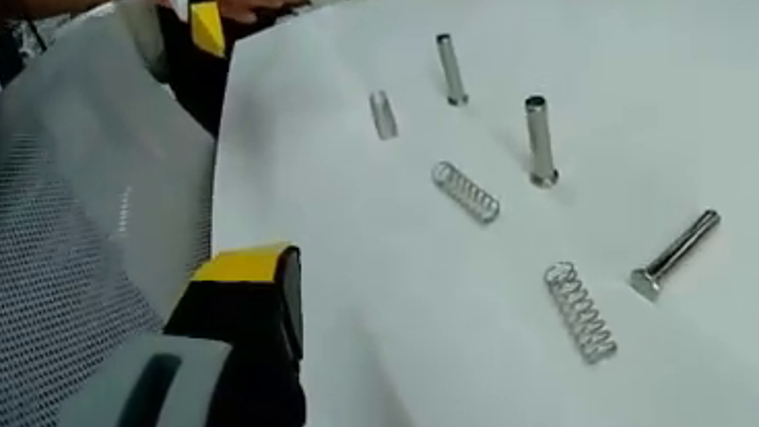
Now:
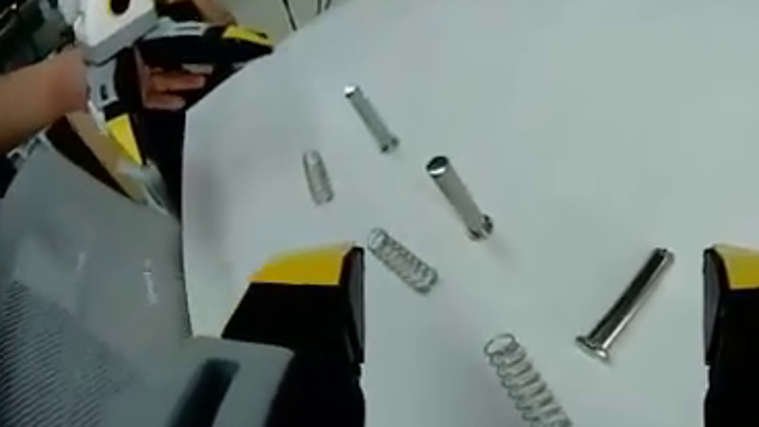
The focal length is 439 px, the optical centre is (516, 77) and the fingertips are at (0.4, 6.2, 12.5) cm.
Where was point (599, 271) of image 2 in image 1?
[653, 223]
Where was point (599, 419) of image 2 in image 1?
[644, 348]
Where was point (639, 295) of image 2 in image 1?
[689, 245]
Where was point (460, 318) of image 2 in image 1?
[521, 247]
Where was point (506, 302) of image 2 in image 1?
[565, 238]
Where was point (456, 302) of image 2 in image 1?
[517, 233]
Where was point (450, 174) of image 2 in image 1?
[542, 115]
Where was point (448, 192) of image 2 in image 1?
[534, 133]
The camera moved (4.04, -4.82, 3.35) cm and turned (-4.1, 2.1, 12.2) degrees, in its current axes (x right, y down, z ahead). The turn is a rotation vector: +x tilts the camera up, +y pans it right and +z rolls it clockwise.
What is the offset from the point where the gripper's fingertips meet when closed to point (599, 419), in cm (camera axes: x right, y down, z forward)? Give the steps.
In image 1: (644, 348)
Lens distortion: too large to triangulate
Depth: about 13.8 cm
Right of the camera: about 3.4 cm
Down from the camera: about 14.2 cm
From the fingertips = (right, down, depth) - fingertips = (3.4, 14.2, 13.8) - (0.4, 6.2, 12.5) = (3.0, 8.0, 1.3) cm
Would the fingertips close on that exact spot? no
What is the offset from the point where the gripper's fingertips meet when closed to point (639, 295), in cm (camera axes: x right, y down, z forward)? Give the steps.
In image 1: (689, 245)
Lens distortion: too large to triangulate
Depth: about 17.9 cm
Right of the camera: about 5.7 cm
Down from the camera: about 10.1 cm
From the fingertips = (right, down, depth) - fingertips = (5.7, 10.1, 17.9) - (0.4, 6.2, 12.5) = (5.3, 3.9, 5.4) cm
Would the fingertips close on that exact spot? no
